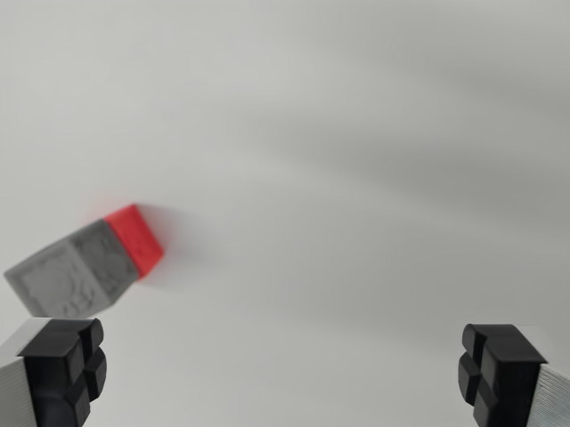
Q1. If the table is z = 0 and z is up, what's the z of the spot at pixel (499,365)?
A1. Around 0.305 metres

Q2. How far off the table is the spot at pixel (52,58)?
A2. Around 0.000 metres

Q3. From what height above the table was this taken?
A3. Around 0.385 metres

